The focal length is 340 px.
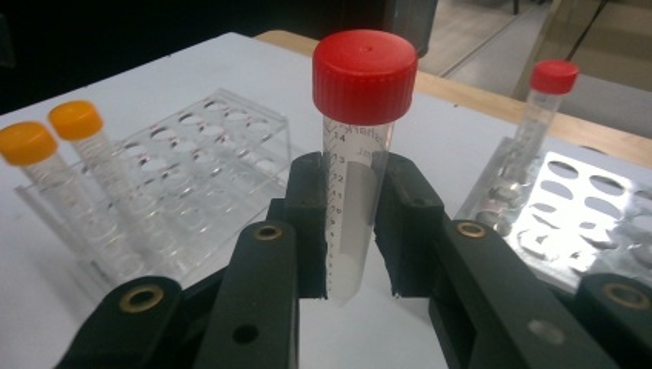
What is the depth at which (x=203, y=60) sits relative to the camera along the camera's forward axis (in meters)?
0.49

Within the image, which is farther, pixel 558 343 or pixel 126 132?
pixel 126 132

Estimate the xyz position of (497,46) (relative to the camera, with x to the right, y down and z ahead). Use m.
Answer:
(1.211, -0.969, 2.342)

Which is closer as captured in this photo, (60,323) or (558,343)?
(558,343)

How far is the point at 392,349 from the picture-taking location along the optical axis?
0.654 ft

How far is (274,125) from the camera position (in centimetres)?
24.7

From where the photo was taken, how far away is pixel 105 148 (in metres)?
0.17

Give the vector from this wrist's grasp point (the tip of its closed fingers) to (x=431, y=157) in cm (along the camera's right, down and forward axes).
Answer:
(9.6, -3.3, 21.8)

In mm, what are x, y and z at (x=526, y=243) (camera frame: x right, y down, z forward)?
(101, 30, 167)

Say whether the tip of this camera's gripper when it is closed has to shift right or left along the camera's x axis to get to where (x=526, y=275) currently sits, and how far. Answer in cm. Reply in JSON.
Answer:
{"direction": "right", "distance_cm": 2.7}

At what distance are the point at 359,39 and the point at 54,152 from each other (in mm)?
167

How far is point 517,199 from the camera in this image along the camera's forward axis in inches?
7.44

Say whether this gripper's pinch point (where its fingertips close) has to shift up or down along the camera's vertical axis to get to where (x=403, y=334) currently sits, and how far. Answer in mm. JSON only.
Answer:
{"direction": "down", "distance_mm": 87}

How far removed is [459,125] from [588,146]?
15.1 cm

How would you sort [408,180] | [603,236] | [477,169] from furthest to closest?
[477,169] → [603,236] → [408,180]

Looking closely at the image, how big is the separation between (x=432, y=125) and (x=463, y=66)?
78.12 inches

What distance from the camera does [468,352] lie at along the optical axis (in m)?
0.06

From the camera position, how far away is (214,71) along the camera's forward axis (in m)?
0.46

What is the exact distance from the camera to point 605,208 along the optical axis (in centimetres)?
18.4

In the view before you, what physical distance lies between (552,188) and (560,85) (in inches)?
2.33

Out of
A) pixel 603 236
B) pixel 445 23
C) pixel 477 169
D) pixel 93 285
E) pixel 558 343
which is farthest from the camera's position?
pixel 445 23

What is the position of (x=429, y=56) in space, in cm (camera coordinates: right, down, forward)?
(68.4, -84.2, 218.9)

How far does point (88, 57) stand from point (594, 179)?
95.0 centimetres

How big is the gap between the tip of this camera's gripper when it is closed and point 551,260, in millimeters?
115

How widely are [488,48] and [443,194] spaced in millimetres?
2455

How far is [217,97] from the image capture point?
27.4cm

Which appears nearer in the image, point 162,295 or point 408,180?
point 162,295
